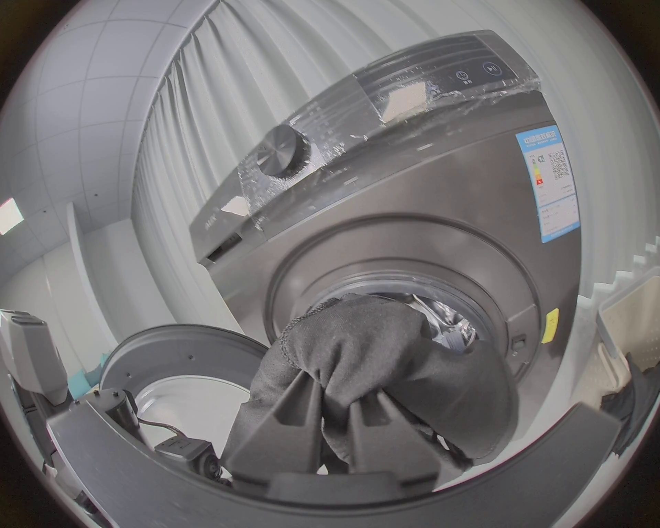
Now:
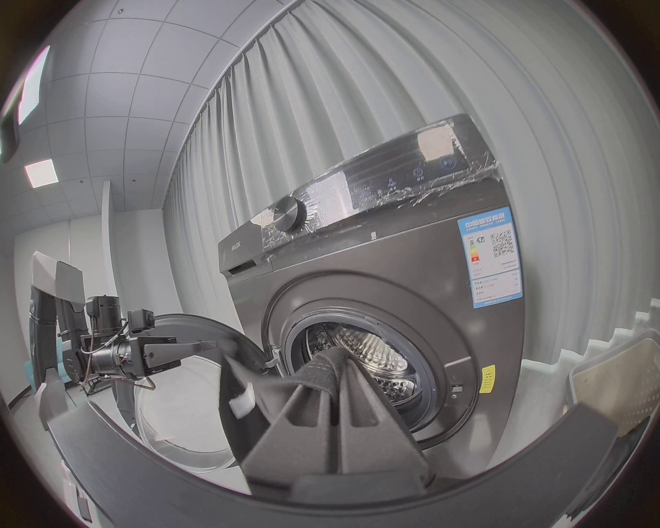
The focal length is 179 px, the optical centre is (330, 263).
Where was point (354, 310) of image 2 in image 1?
[394, 270]
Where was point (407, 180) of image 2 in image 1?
[452, 83]
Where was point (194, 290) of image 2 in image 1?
[180, 293]
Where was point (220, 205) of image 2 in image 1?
[188, 195]
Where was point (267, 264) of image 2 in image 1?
[258, 233]
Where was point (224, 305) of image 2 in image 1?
[216, 304]
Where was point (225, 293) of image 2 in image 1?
[211, 289]
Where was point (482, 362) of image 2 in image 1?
[546, 306]
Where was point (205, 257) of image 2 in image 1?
[184, 256]
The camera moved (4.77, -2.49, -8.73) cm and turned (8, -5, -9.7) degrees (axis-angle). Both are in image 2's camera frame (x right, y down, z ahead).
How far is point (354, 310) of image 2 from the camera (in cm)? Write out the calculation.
Match in image 1: (394, 270)
Lens distortion: small
Without the rotation = (394, 270) rotated by (-8, 5, 9.7) degrees = (409, 309)
Shift in x = 409 - 354 = 55 px
Pixels from centre = 409 - 330 = 79 px
Depth = (focal length × move right - pixels from centre × move ahead) / shift = (179 × 4.77 - 79 × (-8.73)) / 55 = (853.83 - (-689.67)) / 55 = 1543.5 / 55 = 28.1 cm
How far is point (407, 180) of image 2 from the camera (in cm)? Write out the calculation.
Match in image 1: (452, 83)
Lens distortion: too large to triangulate
Estimated depth ≈ 19.0 cm
